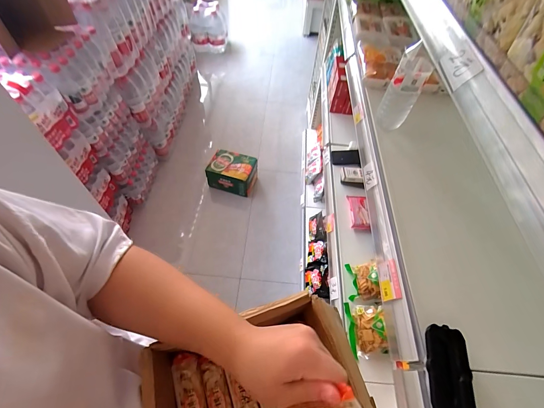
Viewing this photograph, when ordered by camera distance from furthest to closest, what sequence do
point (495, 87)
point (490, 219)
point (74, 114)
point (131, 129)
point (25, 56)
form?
point (131, 129) → point (74, 114) → point (25, 56) → point (490, 219) → point (495, 87)

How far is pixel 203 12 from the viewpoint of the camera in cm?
235.8

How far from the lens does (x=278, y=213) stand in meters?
1.882

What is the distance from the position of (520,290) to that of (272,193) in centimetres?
150.3

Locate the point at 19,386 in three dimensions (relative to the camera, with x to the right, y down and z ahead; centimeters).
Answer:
(-18.6, 13.5, 20.5)

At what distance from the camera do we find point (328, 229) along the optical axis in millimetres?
994

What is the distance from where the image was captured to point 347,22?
1.111m

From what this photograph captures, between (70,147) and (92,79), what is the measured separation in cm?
29.2

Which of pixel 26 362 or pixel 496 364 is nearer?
pixel 26 362

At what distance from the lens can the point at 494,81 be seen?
0.298 m

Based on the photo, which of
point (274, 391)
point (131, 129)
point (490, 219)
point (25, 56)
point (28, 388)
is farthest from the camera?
point (131, 129)

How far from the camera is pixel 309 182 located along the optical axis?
5.492ft

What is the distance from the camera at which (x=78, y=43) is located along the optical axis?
111.3 centimetres

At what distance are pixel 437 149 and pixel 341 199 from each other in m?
0.468

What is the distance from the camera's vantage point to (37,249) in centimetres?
26.0

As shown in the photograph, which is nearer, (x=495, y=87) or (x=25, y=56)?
(x=495, y=87)

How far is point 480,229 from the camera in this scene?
1.909ft

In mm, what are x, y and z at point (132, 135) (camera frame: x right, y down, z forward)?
(-784, -388, 1560)

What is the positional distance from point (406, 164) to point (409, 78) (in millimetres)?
184

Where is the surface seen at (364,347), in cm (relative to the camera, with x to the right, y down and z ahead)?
(25.1, 39.0, 75.1)

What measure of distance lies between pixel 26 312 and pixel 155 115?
168.2cm

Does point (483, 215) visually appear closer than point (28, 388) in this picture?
No

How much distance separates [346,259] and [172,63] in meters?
1.797
